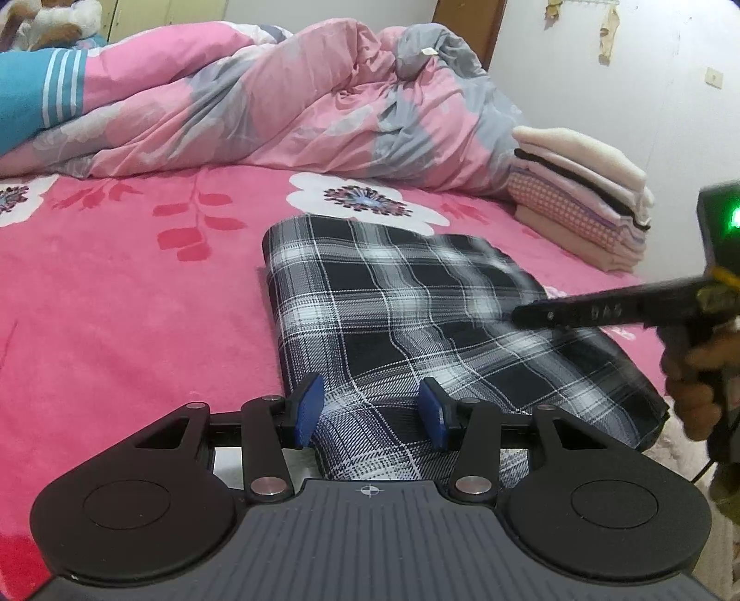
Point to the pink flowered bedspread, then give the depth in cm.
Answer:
(115,301), 18.6 cm

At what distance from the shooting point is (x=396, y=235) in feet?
0.92

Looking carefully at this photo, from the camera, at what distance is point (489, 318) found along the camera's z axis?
223mm

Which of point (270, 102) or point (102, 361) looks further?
point (270, 102)

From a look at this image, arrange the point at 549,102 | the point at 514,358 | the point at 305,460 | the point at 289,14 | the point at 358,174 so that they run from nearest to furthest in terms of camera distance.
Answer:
the point at 305,460
the point at 514,358
the point at 358,174
the point at 549,102
the point at 289,14

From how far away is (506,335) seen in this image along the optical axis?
0.686ft

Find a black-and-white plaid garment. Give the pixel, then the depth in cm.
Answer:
[416,319], 20.5 cm

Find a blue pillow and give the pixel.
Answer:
(28, 98)

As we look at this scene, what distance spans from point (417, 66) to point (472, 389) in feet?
2.54

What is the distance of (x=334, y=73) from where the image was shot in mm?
588

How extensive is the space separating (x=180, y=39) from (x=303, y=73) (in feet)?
0.86

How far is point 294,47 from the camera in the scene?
49.3 centimetres

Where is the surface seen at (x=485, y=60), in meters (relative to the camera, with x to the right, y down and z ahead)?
(0.820, -1.705, 1.922)

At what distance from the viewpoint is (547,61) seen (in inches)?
58.68

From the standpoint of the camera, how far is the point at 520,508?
1.94 inches

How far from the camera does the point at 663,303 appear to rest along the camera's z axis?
0.428 feet

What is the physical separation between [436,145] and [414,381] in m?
0.58

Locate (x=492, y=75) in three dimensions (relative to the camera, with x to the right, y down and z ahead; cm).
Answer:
(84.7, -156.7, 192.0)

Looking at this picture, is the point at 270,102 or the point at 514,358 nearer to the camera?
the point at 514,358

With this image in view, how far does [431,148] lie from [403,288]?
0.49 metres
